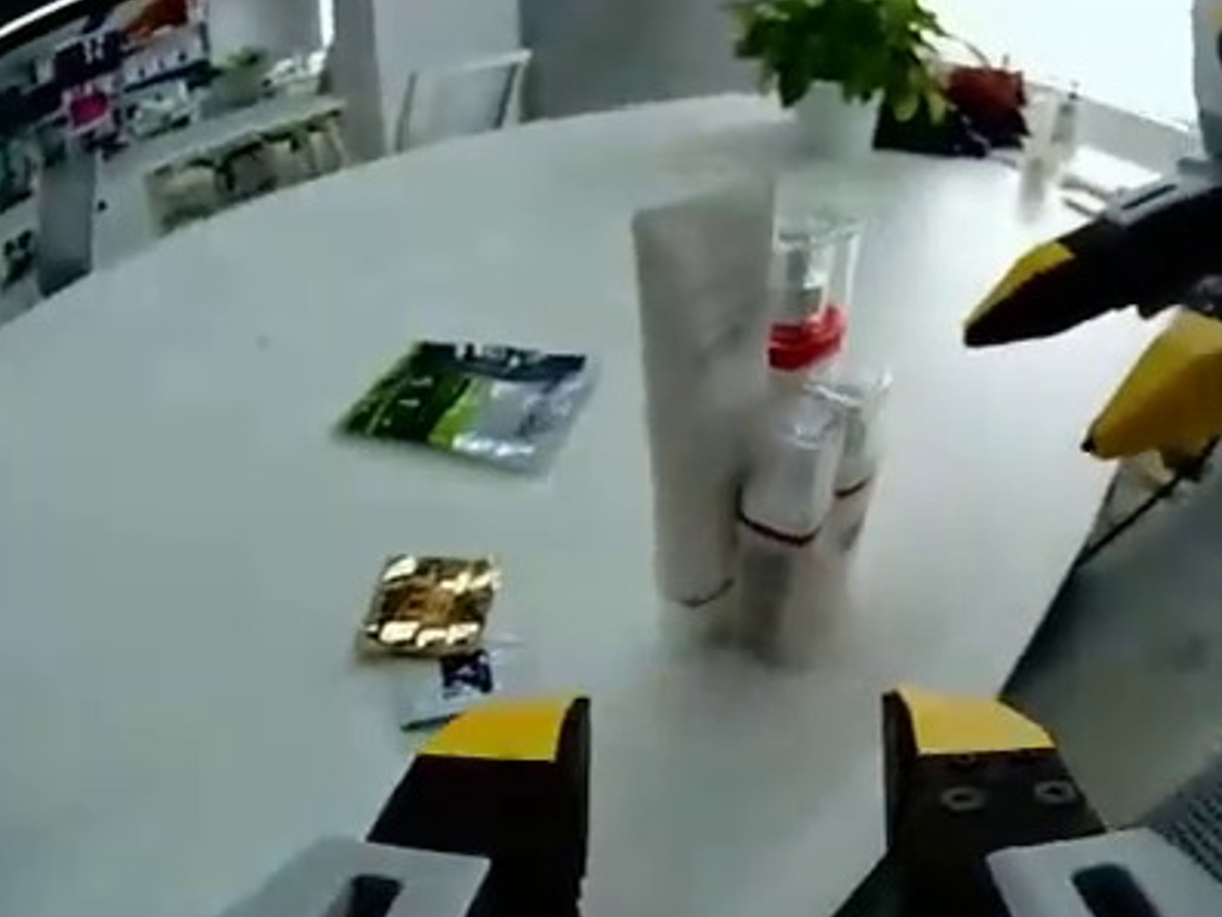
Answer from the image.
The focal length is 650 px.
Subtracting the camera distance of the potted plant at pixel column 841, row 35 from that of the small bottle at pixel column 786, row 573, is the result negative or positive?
negative

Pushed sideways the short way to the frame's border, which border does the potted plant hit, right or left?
right

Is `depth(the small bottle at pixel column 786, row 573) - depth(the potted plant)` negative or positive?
negative

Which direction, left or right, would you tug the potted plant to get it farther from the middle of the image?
right

